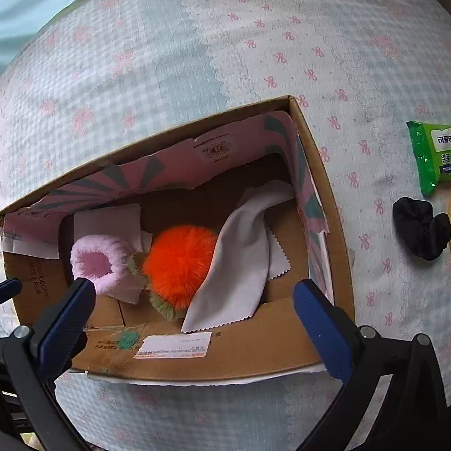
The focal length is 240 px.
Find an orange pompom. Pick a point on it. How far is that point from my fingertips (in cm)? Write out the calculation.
Where the fingertips would meet: at (195, 280), depth ≈ 12.9 cm
Orange pompom: at (180, 259), depth ≈ 18.5 cm
Forward = object depth − fingertip depth = 18.5 − 12.9 = 5.6 cm
Right of the fingertips ≈ -1.1 cm
Down from the fingertips ≈ -0.1 cm
Total distance = √(forward² + right² + down²) = √(5.6² + (-1.1)² + (-0.1)²) = 5.7 cm
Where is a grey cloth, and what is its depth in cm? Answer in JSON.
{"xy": [238, 259], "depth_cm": 20.1}
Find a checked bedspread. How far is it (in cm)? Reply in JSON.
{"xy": [173, 48], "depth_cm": 25.1}
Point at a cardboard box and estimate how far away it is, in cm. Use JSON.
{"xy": [242, 355], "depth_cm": 14.2}
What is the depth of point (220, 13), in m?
0.23
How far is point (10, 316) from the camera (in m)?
0.36
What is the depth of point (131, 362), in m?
0.17
